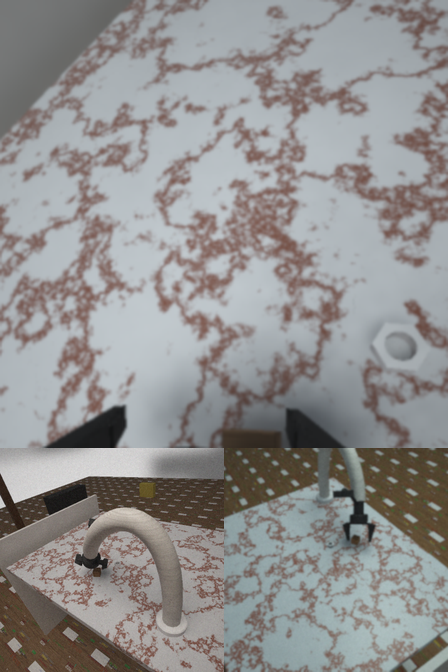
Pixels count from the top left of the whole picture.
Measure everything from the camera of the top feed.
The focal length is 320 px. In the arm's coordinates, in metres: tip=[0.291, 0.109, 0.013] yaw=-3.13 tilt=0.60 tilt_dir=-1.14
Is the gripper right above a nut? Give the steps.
Nut: at (410, 338)
Where the gripper would land if lowered vertically: (222, 418)
Error right in the image ≈ 0.115 m
Error up in the image ≈ 0.044 m
Image right, in the arm's axes = (cos(yaw), sin(yaw)) = (cos(-3.13), sin(-3.13)) = (-1.000, -0.012)
Image up, in the arm's axes = (-sin(yaw), cos(yaw)) = (0.012, -1.000)
Move = error right × image right + error up × image up = 0.115 × (-1.000, -0.012) + 0.044 × (0.012, -1.000) = (-0.114, -0.045) m
New position = tip + move = (0.291, 0.109) + (-0.114, -0.045) = (0.177, 0.064) m
Length of the move = √((-0.114)² + (-0.045)²) = 0.123 m
Lined up (within 0.02 m)? 0.123 ≥ 0.02, so no
